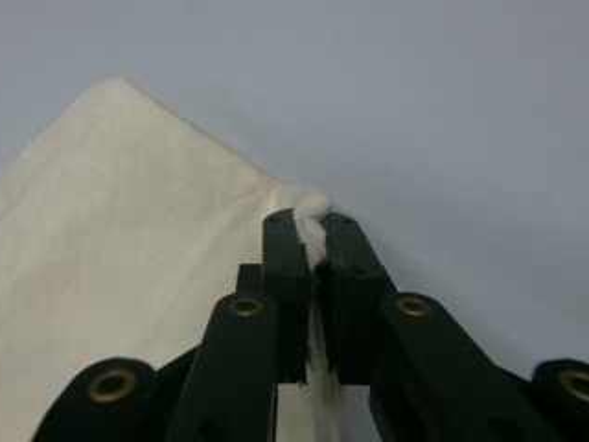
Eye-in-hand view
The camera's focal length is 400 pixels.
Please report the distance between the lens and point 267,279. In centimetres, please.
Around 7.6 cm.
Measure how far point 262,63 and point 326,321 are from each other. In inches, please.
~4.8 in
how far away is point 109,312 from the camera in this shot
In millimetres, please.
Depth: 105 mm.
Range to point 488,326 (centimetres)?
Close to 11.3 cm.
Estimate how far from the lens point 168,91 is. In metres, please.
It's about 0.163 m away.
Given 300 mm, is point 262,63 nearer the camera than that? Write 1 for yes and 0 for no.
1
